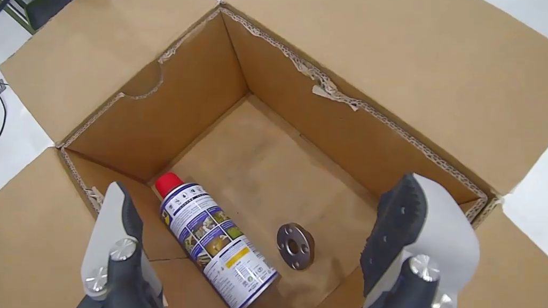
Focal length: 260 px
Operator: In three-dimensional space, how far apart are the small round metal flange at (295, 246) and the spray can at (218, 247) (cm)?
Robot: I get 9.1 centimetres.
Operator: 10 centimetres of clearance, enough for the spray can at (218, 247)? Return a boolean.
Robot: True
Operator: Given the open cardboard box at (397, 48) and the spray can at (218, 247), return the one closer to the camera.
Robot: It looks like the open cardboard box is nearer.
Operator: How far off is the small round metal flange at (295, 246) from whoever took this picture (cm)?
Robot: Approximately 30.5 centimetres.
